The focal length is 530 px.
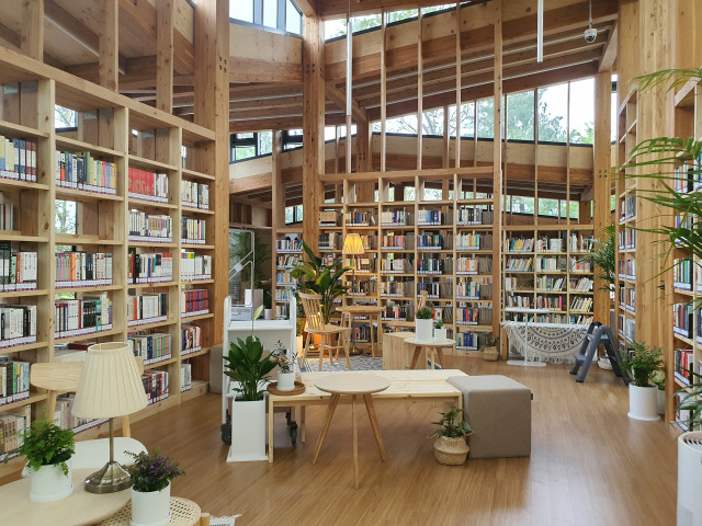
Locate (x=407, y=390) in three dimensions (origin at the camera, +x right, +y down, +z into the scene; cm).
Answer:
(42, 94, 393)

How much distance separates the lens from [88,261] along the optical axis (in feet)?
13.9

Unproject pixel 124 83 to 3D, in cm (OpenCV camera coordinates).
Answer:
(-283, -224, 668)

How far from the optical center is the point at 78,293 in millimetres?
4320

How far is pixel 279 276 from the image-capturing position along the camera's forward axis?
10805 millimetres

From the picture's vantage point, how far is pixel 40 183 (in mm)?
3742

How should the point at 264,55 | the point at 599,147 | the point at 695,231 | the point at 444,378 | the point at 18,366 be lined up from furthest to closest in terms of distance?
the point at 599,147 → the point at 264,55 → the point at 444,378 → the point at 18,366 → the point at 695,231

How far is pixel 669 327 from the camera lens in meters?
4.45

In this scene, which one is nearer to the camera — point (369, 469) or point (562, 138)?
point (369, 469)

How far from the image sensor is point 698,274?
388 centimetres

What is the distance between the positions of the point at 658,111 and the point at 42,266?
542 cm

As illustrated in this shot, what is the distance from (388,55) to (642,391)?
6.31 m

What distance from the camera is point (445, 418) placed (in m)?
3.78

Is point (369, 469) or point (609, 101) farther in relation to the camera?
point (609, 101)

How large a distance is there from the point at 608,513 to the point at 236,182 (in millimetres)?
10572

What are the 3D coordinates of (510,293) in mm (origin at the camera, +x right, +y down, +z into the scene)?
(3072, 581, 10289)

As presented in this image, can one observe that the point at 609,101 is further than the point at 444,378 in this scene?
Yes

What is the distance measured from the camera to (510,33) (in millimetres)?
8148

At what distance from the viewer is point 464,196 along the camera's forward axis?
1225 centimetres

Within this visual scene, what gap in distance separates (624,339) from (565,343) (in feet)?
2.50

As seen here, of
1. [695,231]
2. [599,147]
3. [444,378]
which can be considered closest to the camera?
[695,231]

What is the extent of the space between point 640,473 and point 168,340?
405 cm

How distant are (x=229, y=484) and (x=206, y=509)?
34cm
